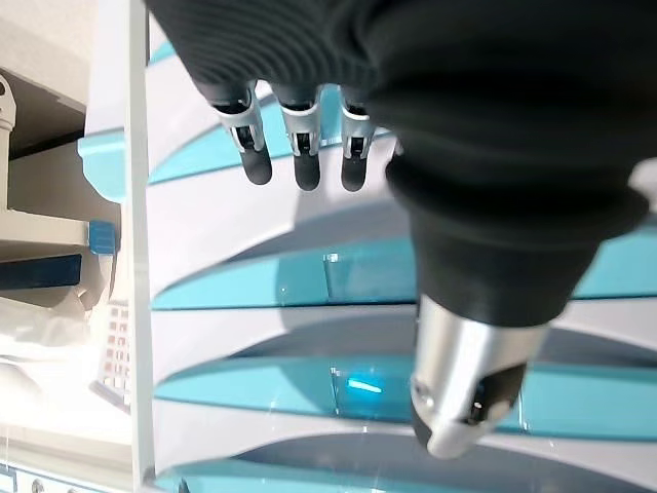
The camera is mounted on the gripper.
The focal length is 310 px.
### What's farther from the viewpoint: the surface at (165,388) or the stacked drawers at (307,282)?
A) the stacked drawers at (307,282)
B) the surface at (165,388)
B

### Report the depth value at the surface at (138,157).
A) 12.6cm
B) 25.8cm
B

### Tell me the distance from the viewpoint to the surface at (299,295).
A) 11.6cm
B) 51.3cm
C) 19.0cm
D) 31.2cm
C

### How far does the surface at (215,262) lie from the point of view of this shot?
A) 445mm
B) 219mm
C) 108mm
B

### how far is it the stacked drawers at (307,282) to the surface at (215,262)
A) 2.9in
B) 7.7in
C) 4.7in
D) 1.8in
A

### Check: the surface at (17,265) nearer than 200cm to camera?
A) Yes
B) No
A

